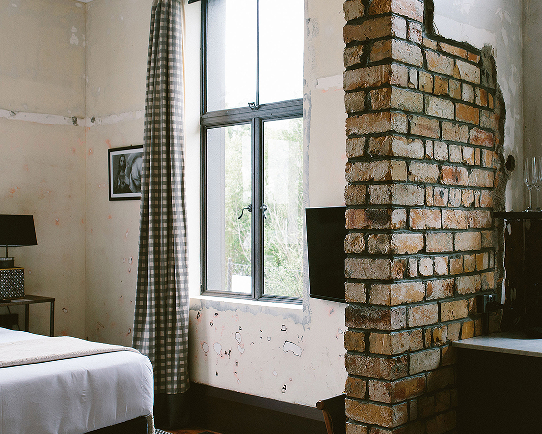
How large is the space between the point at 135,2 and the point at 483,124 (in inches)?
135

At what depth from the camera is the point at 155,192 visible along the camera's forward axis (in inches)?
176

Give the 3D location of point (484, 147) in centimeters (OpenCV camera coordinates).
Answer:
(96, -31, 268)

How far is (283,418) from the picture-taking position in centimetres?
389

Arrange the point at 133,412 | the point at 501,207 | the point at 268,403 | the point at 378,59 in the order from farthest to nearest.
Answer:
the point at 268,403 > the point at 133,412 > the point at 501,207 > the point at 378,59

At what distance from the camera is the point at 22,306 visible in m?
5.19

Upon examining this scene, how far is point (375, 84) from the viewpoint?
216cm

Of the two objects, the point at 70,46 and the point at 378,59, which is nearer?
the point at 378,59

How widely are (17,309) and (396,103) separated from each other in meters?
4.16

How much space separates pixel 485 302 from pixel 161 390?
2580mm

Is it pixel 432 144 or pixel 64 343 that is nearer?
pixel 432 144

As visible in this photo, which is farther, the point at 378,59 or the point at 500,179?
the point at 500,179

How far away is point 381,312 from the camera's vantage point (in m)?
2.15

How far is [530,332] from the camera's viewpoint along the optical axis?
2547 mm

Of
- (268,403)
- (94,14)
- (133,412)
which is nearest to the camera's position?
(133,412)

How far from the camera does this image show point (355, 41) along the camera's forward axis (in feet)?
7.32

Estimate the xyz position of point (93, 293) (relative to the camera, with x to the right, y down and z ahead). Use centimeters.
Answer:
(-157, 67, 541)

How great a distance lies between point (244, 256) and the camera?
4386 mm

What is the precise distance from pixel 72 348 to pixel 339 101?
2.10 metres

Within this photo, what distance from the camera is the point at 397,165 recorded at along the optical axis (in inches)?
84.8

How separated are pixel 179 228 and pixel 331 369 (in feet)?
5.03

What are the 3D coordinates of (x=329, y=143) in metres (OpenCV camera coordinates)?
(0.35, -0.44, 3.62)

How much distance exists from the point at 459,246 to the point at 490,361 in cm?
47
